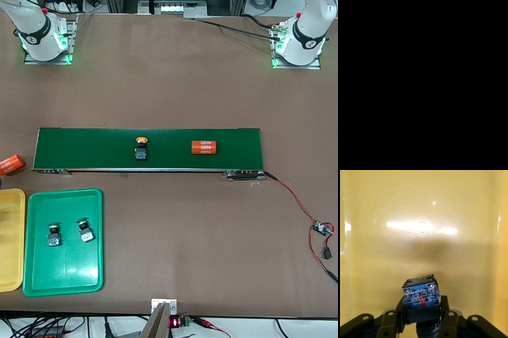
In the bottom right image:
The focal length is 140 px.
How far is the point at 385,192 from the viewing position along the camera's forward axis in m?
0.186

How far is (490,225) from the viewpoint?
0.594ft

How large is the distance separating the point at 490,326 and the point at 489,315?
119 millimetres

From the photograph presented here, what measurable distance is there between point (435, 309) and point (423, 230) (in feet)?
0.338

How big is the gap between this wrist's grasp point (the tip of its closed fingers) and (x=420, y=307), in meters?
0.030

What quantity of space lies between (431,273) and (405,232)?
0.068m

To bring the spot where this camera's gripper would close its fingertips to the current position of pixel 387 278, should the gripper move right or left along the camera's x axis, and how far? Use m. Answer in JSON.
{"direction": "left", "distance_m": 0.054}

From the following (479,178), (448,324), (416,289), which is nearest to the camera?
(448,324)

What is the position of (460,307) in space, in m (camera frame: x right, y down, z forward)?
(0.054, 0.080, 0.197)

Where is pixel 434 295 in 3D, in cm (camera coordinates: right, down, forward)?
(1.1, 4.2, 13.5)

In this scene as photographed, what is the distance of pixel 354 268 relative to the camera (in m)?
0.199

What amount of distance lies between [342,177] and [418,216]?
11.2cm

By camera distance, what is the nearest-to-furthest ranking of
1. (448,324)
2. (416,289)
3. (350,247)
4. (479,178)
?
(448,324)
(416,289)
(479,178)
(350,247)

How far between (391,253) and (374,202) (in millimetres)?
71

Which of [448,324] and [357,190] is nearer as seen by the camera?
[448,324]

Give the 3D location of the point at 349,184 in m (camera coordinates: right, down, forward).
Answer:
(-0.098, -0.093, 0.188)

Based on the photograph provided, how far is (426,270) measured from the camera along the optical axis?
0.194 meters

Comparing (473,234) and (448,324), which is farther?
(473,234)

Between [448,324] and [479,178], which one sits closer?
[448,324]

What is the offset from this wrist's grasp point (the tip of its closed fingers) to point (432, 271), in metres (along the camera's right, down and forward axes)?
(0.010, -0.035, 0.030)

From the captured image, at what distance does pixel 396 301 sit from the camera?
0.662ft

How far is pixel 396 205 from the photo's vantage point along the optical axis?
186mm

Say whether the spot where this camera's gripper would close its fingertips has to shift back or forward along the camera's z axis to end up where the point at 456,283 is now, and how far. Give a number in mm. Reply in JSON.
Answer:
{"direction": "forward", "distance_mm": 30}

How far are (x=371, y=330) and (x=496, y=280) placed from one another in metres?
0.167

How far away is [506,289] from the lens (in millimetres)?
176

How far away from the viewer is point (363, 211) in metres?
0.190

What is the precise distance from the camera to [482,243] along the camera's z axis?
0.185m
